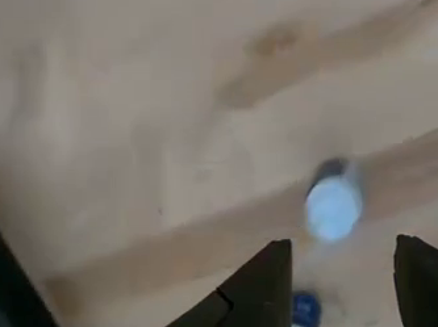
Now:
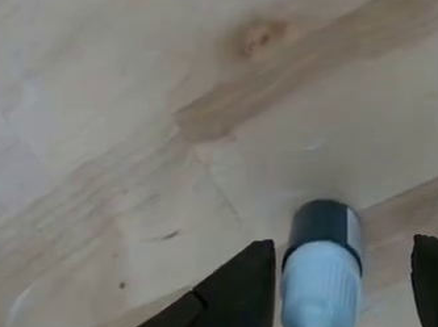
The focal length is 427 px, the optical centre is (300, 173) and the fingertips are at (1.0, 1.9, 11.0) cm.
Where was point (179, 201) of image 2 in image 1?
[214, 150]
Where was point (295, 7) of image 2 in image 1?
[304, 24]
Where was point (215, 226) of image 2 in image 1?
[238, 170]
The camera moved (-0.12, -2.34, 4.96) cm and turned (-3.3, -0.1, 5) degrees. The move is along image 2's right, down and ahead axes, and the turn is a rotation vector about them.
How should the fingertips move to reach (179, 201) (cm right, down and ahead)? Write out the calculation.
Match in image 1: (214, 150)
Lens distortion: small
Corrected for the turn = (214, 150) rotated by (3.3, 0.1, -5) degrees = (212, 133)
Shift in y = 133 − 201 = -68 px
Pixels from centre = 133 − 173 = -40 px
Depth = (focal length × move down − pixels from centre × move ahead) ÷ shift = (427 × (-2.34) − (-40) × 4.96) ÷ (-68) = (-999.18 − (-198.4)) ÷ (-68) = -800.78 ÷ (-68) = 11.8 cm
Right of the camera = (x − centre x) × depth ÷ focal length = (179 − 300) × 11.8 ÷ 427 = -3.3 cm
Down from the camera = (y − centre y) × depth ÷ focal length = (201 − 173) × 11.8 ÷ 427 = 0.8 cm
Offset = (right, down, depth) − fingertips = (-3.3, 0.8, 11.8) − (1.0, 1.9, 11.0) = (-4.3, -1.1, 0.8) cm
Between the fingers? maybe
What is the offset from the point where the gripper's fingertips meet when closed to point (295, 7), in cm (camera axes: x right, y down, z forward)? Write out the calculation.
Match in image 1: (304, 24)
Lens distortion: small
Corrected for the turn = (304, 24) rotated by (3.3, 0.1, -5) degrees = (290, -4)
Shift in y = -4 − 7 = -11 px
Pixels from centre = -4 − 173 = -177 px
Depth = (focal length × move down − pixels from centre × move ahead) ÷ shift = (427 × (-2.34) − (-177) × 4.96) ÷ (-11) = (-999.18 − (-877.92)) ÷ (-11) = -121.26 ÷ (-11) = 11.0 cm
Right of the camera = (x − centre x) × depth ÷ focal length = (295 − 300) × 11.0 ÷ 427 = -0.1 cm
Down from the camera = (y − centre y) × depth ÷ focal length = (7 − 173) × 11.0 ÷ 427 = -4.3 cm
Offset = (right, down, depth) − fingertips = (-0.1, -4.3, 11.0) − (1.0, 1.9, 11.0) = (-1.1, -6.2, 0.0) cm
Between the fingers? no
